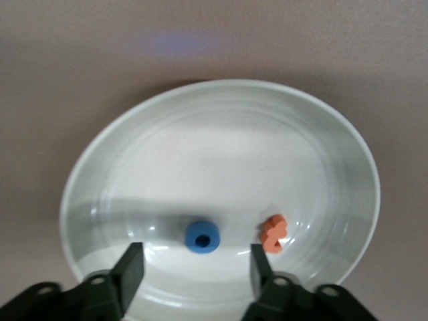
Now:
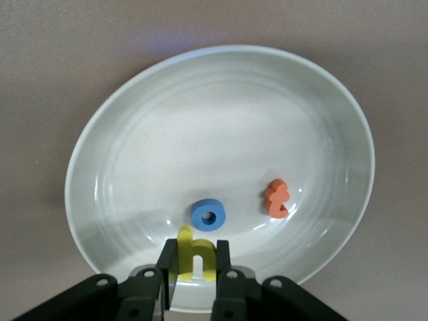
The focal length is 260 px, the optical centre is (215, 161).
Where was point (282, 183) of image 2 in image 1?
[282, 220]
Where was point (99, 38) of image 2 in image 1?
[134, 46]
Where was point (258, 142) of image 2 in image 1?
[267, 175]
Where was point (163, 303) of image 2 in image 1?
on the gripper
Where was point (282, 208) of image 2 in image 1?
[277, 244]
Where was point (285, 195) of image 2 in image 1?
[282, 232]
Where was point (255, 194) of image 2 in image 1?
[253, 225]
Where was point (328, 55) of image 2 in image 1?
[352, 106]
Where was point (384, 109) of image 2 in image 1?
[395, 166]
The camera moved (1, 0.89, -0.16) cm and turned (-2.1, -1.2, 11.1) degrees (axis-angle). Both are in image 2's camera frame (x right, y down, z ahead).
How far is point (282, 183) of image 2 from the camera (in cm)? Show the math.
In image 1: (282, 220)
Lens distortion: small
Corrected for the turn = (282, 220) rotated by (2.1, 1.2, -11.1) degrees = (297, 196)
Disparity in x = 297 - 282 = 15 px
Pixels from centre = 297 - 215 = 82 px
Depth = (focal length · move right - pixels from centre · move ahead) / disparity = (260 · 1 - 82 · (-0.16)) / 15 = (260 - (-13.12)) / 15 = 273.12 / 15 = 18.2 cm
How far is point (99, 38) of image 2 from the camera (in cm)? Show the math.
In image 1: (134, 46)
Lens distortion: small
Corrected for the turn = (134, 46) rotated by (2.1, 1.2, -11.1) degrees = (117, 53)
Disparity in x = 117 - 99 = 18 px
Pixels from centre = 117 - 215 = -98 px
Depth = (focal length · move right - pixels from centre · move ahead) / disparity = (260 · 1 - (-98) · (-0.16)) / 18 = (260 - 15.68) / 18 = 244.32 / 18 = 13.6 cm
